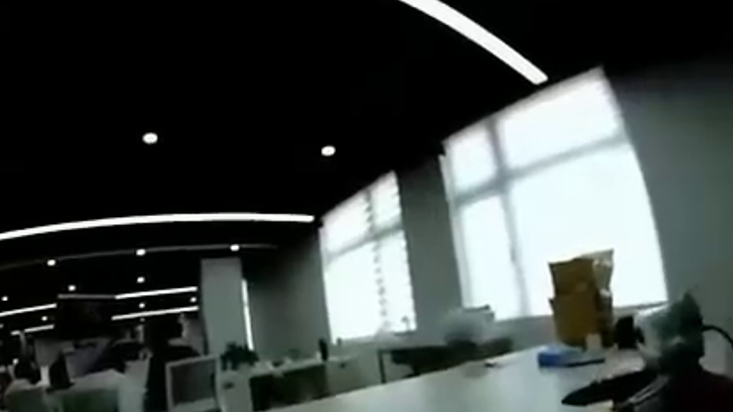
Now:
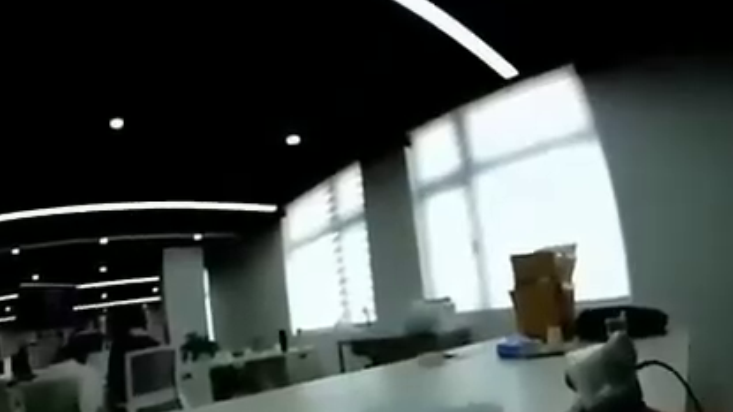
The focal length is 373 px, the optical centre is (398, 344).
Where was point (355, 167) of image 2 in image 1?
[391, 177]
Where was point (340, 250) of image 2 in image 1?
[378, 259]
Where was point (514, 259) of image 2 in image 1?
[552, 266]
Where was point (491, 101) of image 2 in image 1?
[523, 107]
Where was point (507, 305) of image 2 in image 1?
[547, 312]
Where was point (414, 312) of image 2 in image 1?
[453, 320]
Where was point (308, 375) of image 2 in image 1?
[348, 385]
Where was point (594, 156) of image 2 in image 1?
[627, 161]
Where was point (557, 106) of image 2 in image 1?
[588, 111]
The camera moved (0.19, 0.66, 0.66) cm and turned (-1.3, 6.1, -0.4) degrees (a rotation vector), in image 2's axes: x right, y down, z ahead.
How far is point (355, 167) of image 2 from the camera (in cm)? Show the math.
In image 1: (391, 177)
Lens distortion: too large to triangulate
Depth ≈ 374.0 cm
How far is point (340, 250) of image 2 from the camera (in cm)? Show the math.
In image 1: (378, 259)
Lens distortion: small
Corrected for the turn = (378, 259) rotated by (1.3, -6.1, 0.4) degrees = (338, 249)
Shift in x = 338 − 340 = -2 px, too small to triangulate
Depth ≈ 407.4 cm
